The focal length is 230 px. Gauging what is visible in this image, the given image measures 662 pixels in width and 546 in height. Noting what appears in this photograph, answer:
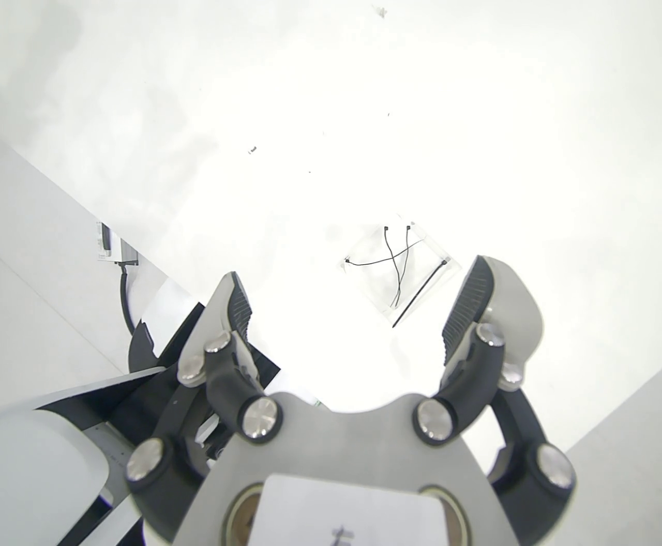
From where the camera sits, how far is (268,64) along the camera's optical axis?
274mm

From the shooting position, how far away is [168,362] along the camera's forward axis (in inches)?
26.72

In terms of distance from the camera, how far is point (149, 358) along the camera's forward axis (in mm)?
694

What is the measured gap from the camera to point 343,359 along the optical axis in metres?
0.298

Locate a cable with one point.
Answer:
[124, 293]

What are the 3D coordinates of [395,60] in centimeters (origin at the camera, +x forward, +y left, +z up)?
(25.4, -4.9, 21.4)

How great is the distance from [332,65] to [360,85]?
40 mm

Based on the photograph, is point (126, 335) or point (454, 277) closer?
point (454, 277)

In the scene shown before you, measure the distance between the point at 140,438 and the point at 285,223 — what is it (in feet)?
2.069

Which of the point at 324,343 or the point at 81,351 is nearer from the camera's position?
the point at 324,343

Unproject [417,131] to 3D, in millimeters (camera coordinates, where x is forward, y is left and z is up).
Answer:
(258, -75, 139)

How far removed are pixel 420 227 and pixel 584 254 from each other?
0.566 ft

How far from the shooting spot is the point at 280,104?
277mm

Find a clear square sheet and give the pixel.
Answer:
(369, 240)

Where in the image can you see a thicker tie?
(417, 294)

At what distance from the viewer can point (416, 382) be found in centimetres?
28.7

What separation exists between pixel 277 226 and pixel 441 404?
270 mm

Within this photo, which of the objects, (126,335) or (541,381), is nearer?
(541,381)

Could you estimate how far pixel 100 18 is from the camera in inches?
11.65

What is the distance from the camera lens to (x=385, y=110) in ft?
0.855
